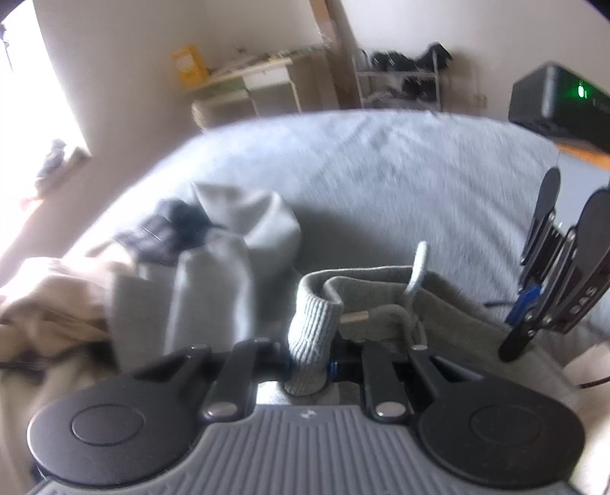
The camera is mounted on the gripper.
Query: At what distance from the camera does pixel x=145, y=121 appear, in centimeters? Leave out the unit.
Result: 140.4
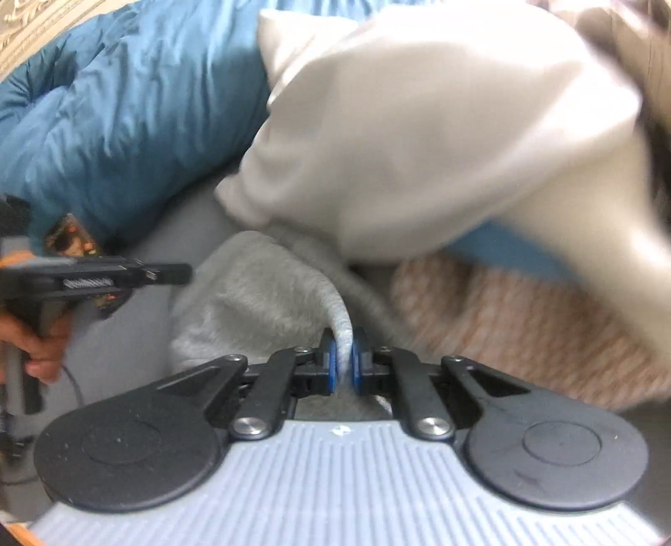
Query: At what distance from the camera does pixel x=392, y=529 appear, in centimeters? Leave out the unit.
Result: 3.6
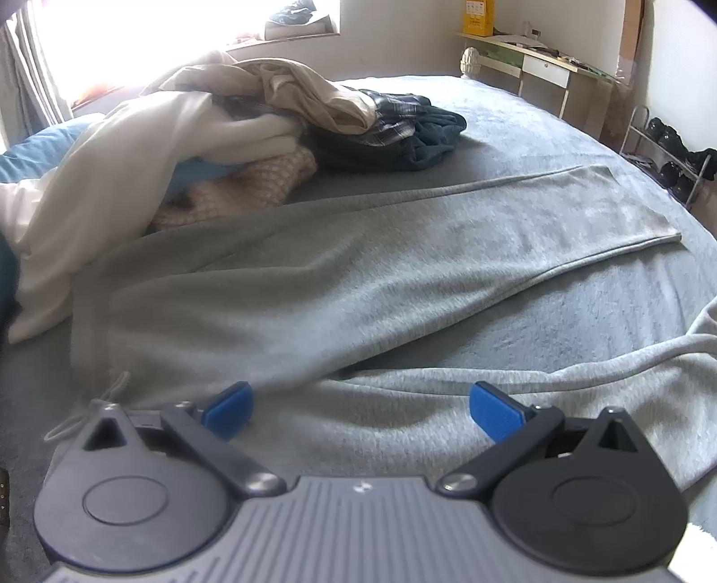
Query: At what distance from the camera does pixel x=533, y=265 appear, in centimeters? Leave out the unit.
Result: 35.3
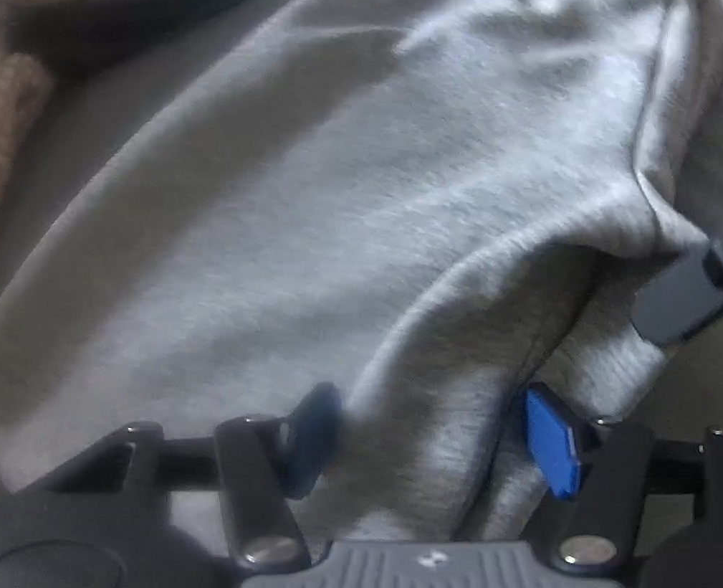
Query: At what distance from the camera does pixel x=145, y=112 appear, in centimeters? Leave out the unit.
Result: 32.6
